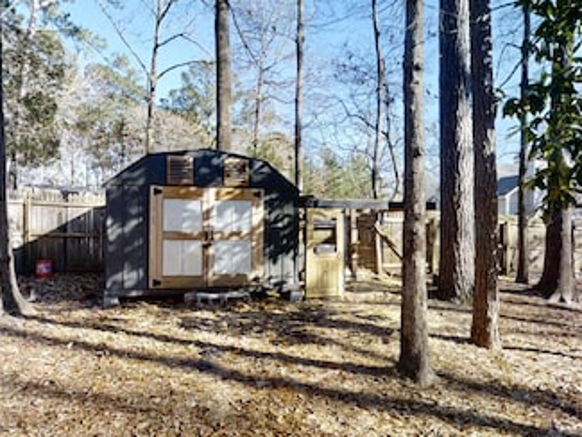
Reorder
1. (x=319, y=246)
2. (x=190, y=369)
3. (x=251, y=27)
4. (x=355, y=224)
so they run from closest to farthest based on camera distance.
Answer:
(x=190, y=369) → (x=319, y=246) → (x=355, y=224) → (x=251, y=27)

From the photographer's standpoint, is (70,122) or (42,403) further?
(70,122)

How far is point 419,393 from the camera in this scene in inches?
147

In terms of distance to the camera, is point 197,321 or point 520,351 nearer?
point 520,351

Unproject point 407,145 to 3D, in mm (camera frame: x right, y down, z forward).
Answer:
(1070, -660, 4052)

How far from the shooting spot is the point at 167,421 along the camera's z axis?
3236mm

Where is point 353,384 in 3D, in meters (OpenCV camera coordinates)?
(0.56, 1.46, 3.89)

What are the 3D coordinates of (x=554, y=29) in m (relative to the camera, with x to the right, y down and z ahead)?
(2.57, -1.84, 4.30)

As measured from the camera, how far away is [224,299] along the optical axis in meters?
7.28

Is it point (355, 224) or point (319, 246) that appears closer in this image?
point (319, 246)

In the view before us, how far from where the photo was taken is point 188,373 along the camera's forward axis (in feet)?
13.6

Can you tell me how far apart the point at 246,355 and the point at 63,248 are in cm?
747

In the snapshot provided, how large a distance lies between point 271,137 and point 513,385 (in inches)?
753

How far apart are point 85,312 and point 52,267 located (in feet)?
14.1

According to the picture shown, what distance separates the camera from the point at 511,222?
1059cm

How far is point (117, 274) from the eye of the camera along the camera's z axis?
6893mm

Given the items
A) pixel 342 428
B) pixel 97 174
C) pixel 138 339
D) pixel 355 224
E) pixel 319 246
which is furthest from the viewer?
pixel 97 174

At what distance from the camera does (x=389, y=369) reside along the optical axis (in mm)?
4158

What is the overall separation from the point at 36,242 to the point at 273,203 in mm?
5892

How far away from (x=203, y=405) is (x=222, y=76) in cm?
743

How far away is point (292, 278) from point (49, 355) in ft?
13.2

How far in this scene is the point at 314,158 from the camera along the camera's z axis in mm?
22555

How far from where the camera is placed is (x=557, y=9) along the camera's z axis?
4.29 metres
